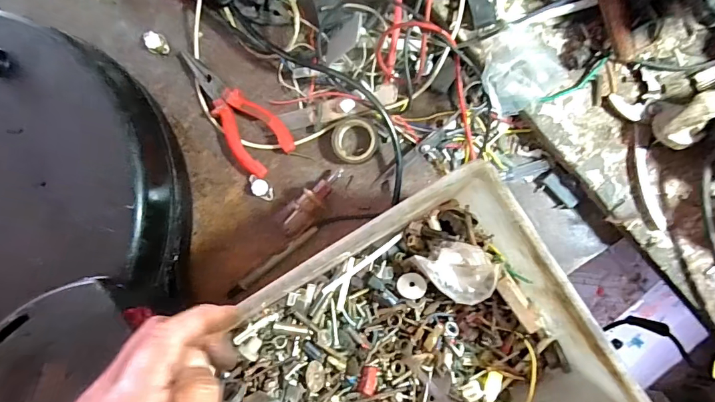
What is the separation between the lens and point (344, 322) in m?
0.355

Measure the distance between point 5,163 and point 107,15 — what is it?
0.197m

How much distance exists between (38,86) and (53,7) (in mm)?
162

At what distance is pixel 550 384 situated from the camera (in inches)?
13.28

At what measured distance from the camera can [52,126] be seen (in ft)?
1.171

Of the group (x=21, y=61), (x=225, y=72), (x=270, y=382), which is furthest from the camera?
(x=225, y=72)

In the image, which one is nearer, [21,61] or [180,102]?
[21,61]

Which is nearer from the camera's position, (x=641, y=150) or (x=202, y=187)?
(x=641, y=150)

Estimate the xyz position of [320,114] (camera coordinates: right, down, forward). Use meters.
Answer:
(-0.036, -0.084, 0.422)

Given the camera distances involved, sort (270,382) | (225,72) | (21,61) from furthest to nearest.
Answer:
(225,72) > (21,61) > (270,382)

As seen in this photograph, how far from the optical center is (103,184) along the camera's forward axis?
1.136 feet

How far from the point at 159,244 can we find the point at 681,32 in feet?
1.546

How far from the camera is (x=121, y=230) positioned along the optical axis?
0.340 m

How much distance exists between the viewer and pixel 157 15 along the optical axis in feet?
1.498

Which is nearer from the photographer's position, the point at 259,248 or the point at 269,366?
the point at 269,366

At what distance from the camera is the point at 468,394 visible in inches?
13.15

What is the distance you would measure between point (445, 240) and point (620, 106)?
0.597 feet

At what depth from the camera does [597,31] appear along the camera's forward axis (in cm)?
36.5

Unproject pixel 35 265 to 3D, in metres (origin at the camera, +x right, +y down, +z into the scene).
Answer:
(-0.265, 0.053, 0.356)

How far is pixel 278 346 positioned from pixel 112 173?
7.44 inches

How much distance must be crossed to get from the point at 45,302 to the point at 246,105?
0.767ft

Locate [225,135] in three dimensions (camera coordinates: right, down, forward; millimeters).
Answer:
(-130, -64, 429)

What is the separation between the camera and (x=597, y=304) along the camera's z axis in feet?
3.780
